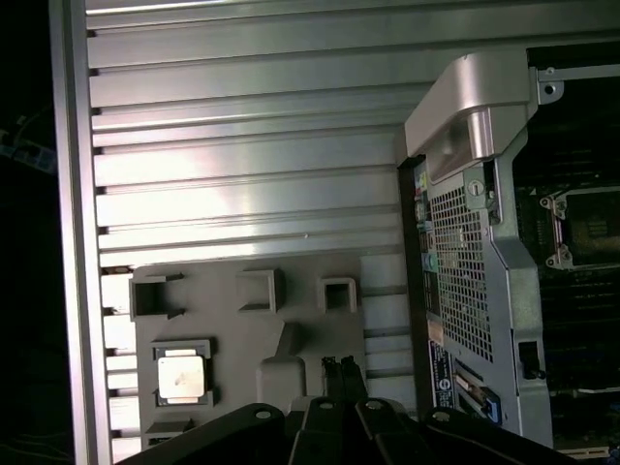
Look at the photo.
Given the computer case at [465, 263] and the point at [374, 35], the farther one from the lens is the point at [374, 35].
Given the grey fixture at [224, 330] and the point at [59, 316], the farther one from the lens is the point at [59, 316].
Given the cpu at [181, 379] and the point at [351, 383], the farther one from the lens is the cpu at [181, 379].
